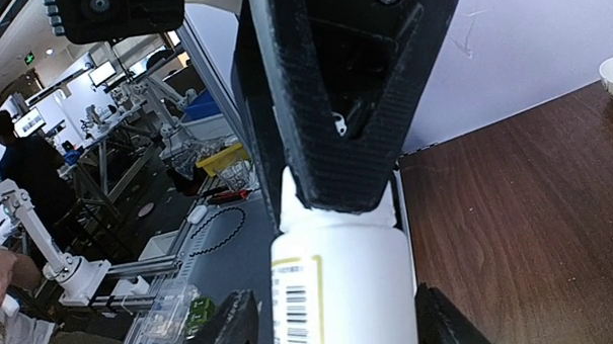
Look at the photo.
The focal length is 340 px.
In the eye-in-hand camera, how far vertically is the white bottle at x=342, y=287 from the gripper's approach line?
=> 1.4 inches up
